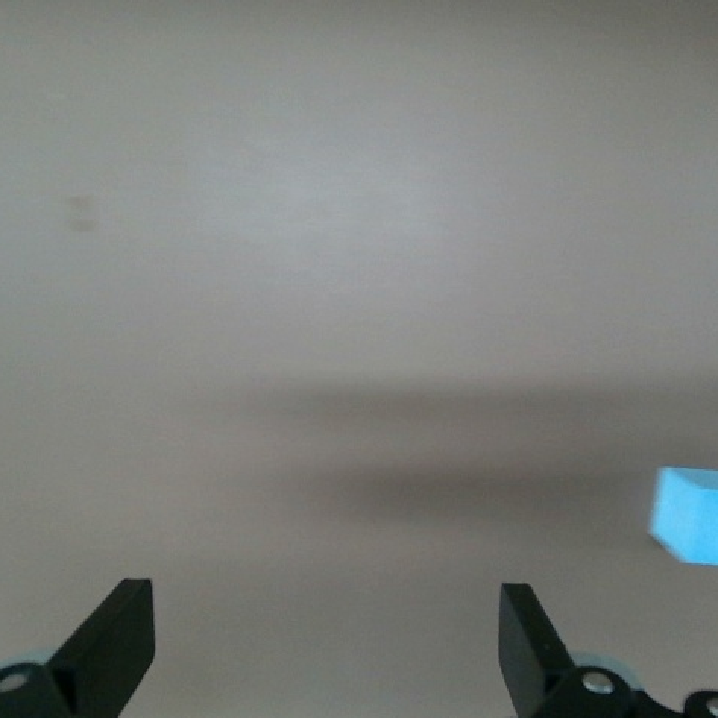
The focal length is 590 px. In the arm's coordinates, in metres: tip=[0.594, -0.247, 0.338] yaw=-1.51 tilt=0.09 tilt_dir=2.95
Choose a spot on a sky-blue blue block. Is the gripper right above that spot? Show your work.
Sky-blue blue block: at (711, 516)
Going straight down, the gripper lands at: (363, 372)
Offset right in the picture ≈ 0.267 m
Offset up in the picture ≈ -0.104 m
Picture right, in the arm's axes = (cos(yaw), sin(yaw)) = (cos(-1.51), sin(-1.51)) = (0.061, -0.998)
Picture up, in the arm's axes = (-sin(yaw), cos(yaw)) = (0.998, 0.061)
Move = offset right · picture right + offset up · picture up = 0.267 · (0.061, -0.998) + (-0.104) · (0.998, 0.061) = (-0.088, -0.273) m
Target = tip + move = (0.594, -0.247) + (-0.088, -0.273) = (0.506, -0.520) m
Distance to move = √((-0.088)² + (-0.273)²) = 0.287 m
Lined up (within 0.02 m)? 0.287 ≥ 0.02, so no
